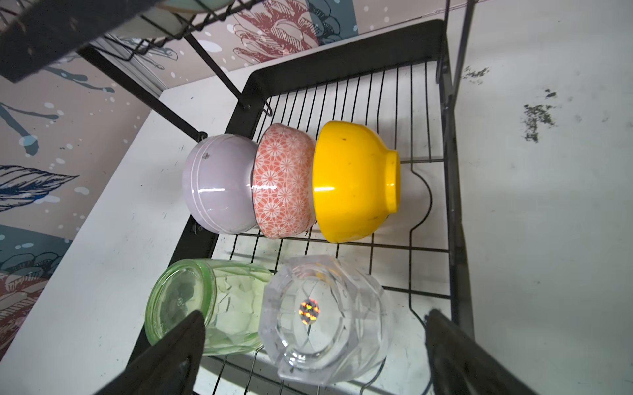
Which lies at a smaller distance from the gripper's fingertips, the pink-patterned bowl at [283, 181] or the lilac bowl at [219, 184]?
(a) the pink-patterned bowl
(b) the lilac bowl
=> a
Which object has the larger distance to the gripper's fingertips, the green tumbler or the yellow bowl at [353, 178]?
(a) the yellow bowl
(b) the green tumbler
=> b
